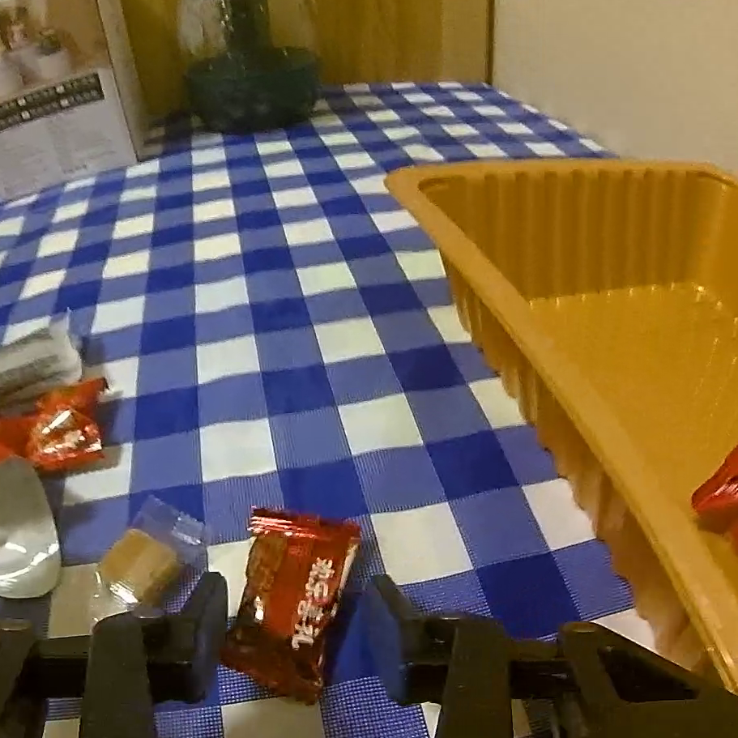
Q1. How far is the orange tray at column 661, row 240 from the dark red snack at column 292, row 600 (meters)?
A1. 0.266

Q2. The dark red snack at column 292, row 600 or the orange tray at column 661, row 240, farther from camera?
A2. orange tray

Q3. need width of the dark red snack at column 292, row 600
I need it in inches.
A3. 1.1

